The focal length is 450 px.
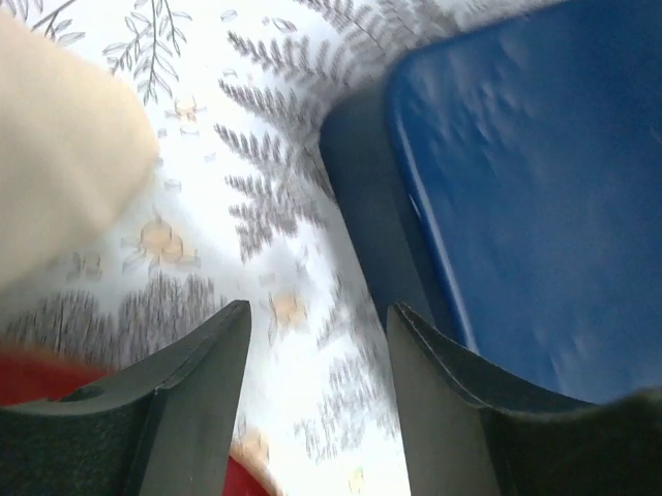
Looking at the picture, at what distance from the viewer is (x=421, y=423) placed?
109 millimetres

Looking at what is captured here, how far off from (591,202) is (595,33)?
0.212 feet

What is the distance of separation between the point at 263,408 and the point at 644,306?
17.0 centimetres

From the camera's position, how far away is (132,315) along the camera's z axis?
166 millimetres

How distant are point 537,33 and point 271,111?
104 mm

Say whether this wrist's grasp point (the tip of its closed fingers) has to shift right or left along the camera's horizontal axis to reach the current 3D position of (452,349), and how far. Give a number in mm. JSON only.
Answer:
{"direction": "right", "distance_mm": 31}

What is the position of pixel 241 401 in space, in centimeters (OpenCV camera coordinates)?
(-3.8, 6.5, 18.5)

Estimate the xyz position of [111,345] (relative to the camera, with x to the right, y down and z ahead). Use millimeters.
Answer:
(-82, 36, 163)

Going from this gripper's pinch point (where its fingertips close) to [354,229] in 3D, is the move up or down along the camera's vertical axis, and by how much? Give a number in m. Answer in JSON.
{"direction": "up", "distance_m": 0.028}

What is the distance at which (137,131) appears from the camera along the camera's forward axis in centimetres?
15.4

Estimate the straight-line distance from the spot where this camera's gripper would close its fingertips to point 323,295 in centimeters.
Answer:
4.9

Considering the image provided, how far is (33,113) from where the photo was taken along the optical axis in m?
0.121

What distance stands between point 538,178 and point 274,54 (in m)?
0.116

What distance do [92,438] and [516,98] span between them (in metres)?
0.161

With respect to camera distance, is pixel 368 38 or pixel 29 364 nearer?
pixel 29 364

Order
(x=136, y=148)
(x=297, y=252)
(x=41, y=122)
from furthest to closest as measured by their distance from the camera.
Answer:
(x=297, y=252) → (x=136, y=148) → (x=41, y=122)

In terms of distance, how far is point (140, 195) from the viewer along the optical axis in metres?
0.165

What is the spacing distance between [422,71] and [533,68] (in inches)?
1.87

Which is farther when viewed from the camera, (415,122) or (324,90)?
(324,90)

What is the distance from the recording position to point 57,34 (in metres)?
0.152

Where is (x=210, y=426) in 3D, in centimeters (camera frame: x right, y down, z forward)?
(-2.9, 4.3, 10.6)

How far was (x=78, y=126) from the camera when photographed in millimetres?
131

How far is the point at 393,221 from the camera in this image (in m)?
0.160

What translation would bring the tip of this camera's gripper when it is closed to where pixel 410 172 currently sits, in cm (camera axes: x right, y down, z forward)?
(2.9, -4.5, -0.5)

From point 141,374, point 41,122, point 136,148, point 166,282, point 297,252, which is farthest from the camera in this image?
point 297,252

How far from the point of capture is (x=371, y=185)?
0.163m

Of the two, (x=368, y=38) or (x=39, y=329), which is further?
(x=368, y=38)
